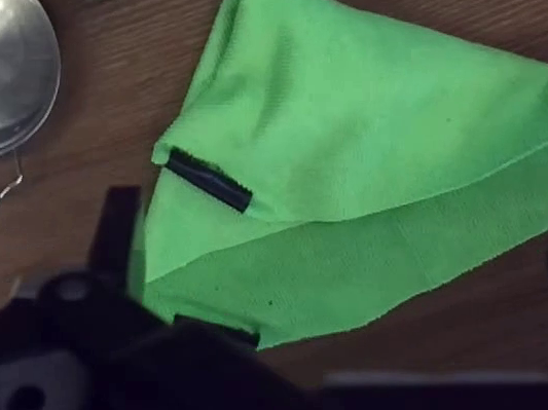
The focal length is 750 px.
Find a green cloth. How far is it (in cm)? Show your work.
Position in the image: (389, 126)
Endpoints: (170, 125), (514, 247)
Span in pixels = √((514 − 170)² + (247 − 125)²) = 365 px
Physical span ≈ 19.0 cm
Depth = focal length × physical span ÷ span in pixels = 750 × 19.0 ÷ 365 = 39.0 cm
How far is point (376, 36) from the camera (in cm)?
34.5
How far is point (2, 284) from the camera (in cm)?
42.6
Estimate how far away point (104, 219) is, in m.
0.139
